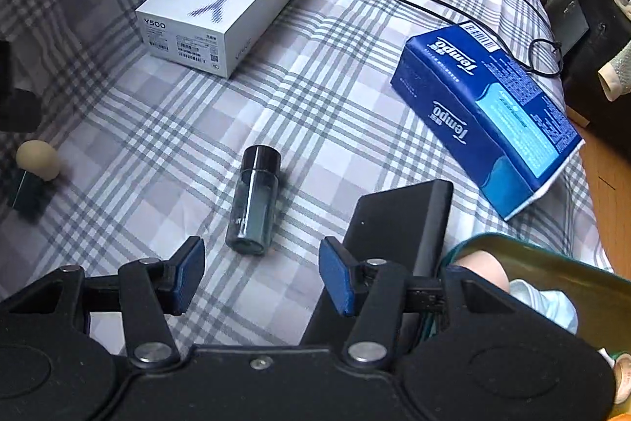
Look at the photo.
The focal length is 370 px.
As far as I can tell, the small bottle at x=254, y=198 is 227 millimetres from the camera.
Side to side, the width of the small bottle at x=254, y=198 is about 27 millimetres.
From one end to the other, the small bottle at x=254, y=198 is roughly 72 millimetres.
